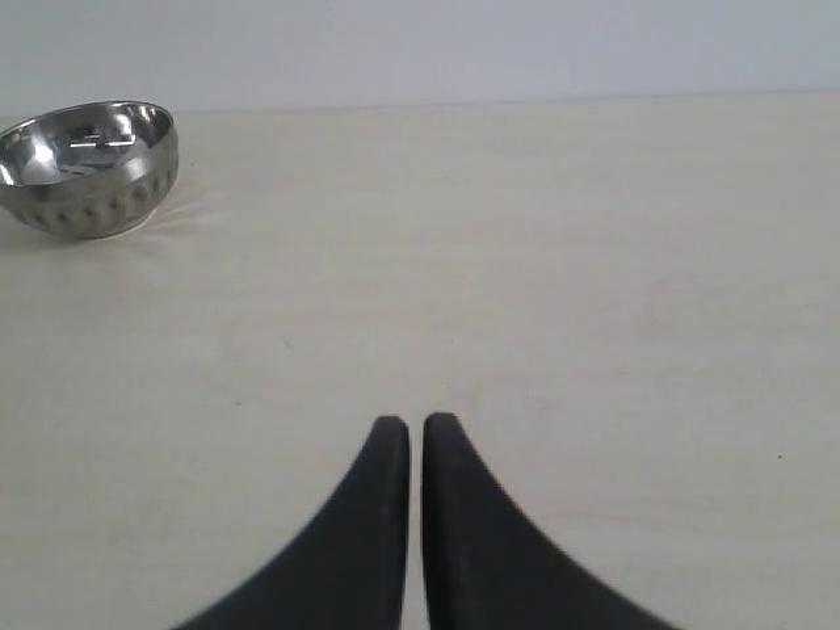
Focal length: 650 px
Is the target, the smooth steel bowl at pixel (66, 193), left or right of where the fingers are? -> left
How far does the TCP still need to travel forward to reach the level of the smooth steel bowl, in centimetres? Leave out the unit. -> 31.9
